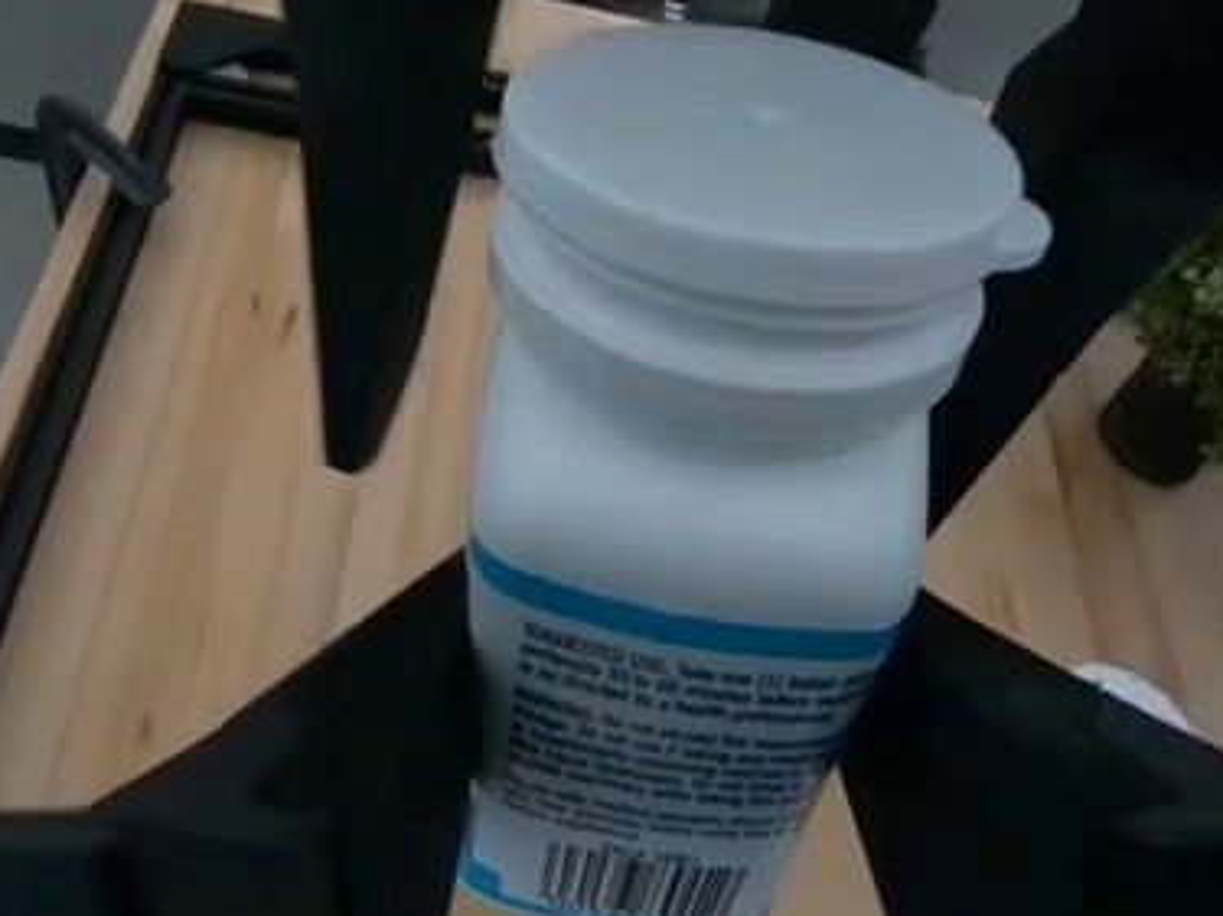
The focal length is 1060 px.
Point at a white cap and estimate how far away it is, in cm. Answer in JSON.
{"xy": [732, 154], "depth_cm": 7.4}
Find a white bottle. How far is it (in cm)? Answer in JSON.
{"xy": [761, 213], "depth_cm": 6.8}
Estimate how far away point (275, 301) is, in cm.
55.1
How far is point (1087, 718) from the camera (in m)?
0.07
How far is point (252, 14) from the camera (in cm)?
63.3
